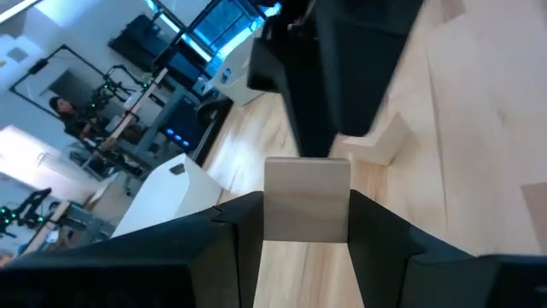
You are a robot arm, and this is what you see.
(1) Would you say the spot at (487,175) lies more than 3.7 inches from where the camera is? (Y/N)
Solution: Y.
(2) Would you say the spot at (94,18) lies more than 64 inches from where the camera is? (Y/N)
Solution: Y.
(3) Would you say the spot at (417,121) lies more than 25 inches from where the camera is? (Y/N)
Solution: N.
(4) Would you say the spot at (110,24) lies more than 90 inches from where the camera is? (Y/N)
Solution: Y.
